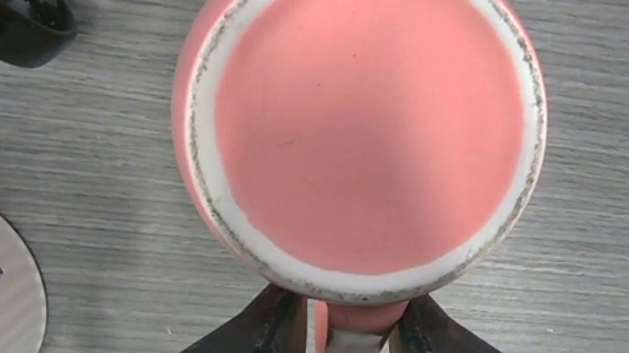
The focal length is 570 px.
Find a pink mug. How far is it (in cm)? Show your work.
Position in the image: (360, 90)
Edge pixels: (217, 235), (508, 5)
Apparent span = sqrt((508 - 217)**2 + (235 - 5)**2) = 371 px
Physical span ~ 5.7 cm
Depth = focal length * physical span / apparent span = 570 * 5.7 / 371 = 8.8 cm
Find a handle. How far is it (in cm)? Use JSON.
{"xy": [3, 11], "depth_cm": 13.0}
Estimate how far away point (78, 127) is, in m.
0.183
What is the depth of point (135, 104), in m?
0.183
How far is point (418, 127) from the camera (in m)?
0.087
